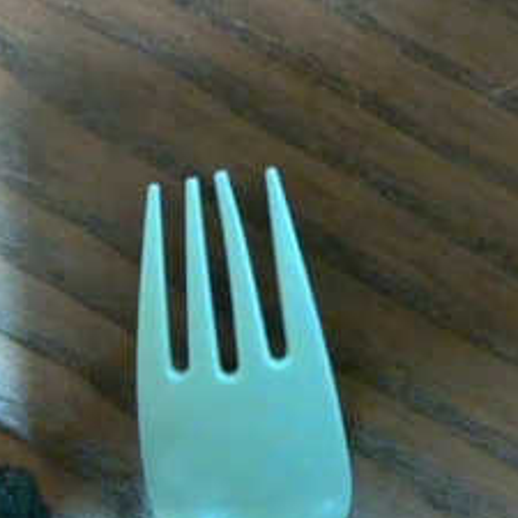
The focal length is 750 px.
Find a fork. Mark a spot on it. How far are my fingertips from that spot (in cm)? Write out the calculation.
Where the fingertips would meet: pixel (320, 511), depth ≈ 9.5 cm
Fork: pixel (247, 475), depth ≈ 9.2 cm
Forward = object depth − fingertip depth = 9.2 − 9.5 = -0.3 cm
Right of the fingertips ≈ -0.9 cm
Down from the fingertips ≈ -0.5 cm
Distance = √(forward² + right² + down²) = √((-0.3)² + (-0.9)² + (-0.5)²) = 1.1 cm
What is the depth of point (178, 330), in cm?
9.8
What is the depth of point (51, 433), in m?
0.104
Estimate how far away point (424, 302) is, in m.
0.102
